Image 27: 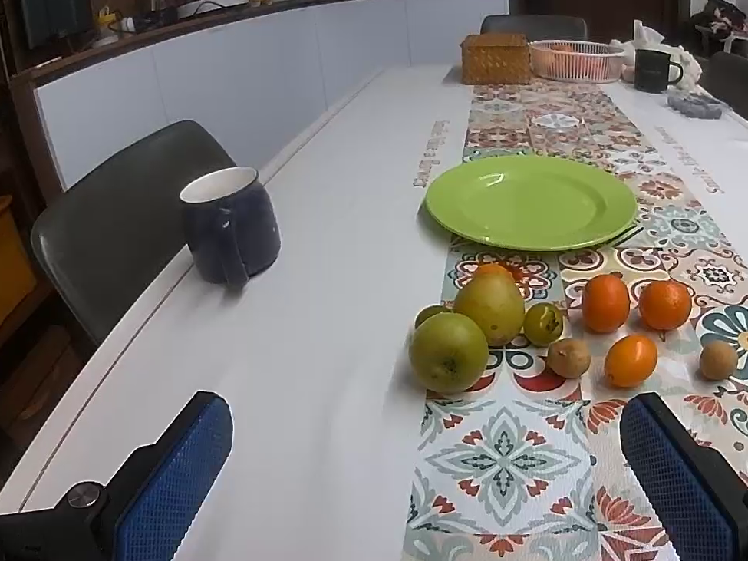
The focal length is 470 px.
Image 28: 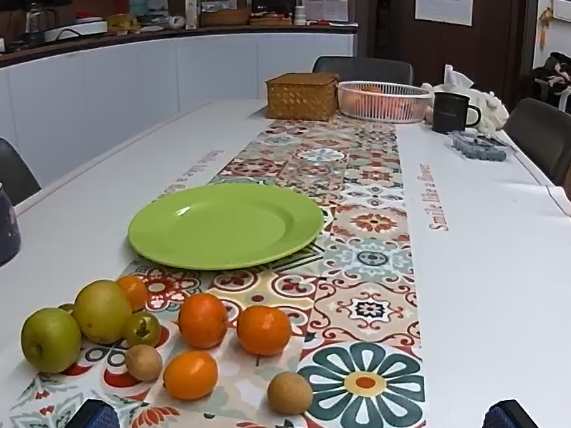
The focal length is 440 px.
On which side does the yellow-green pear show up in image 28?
left
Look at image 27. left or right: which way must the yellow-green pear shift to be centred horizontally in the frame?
left
